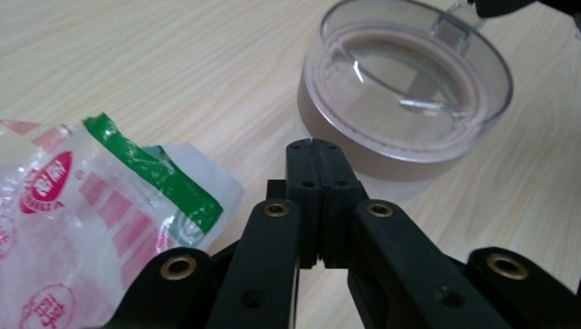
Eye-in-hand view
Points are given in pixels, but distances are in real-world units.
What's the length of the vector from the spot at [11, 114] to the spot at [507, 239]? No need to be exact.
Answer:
35 cm
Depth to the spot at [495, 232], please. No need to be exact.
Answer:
20 cm
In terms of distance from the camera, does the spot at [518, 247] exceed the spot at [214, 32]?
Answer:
No
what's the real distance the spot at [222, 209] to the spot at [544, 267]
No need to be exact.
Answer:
21 cm
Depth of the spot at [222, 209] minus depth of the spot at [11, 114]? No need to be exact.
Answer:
-10 cm
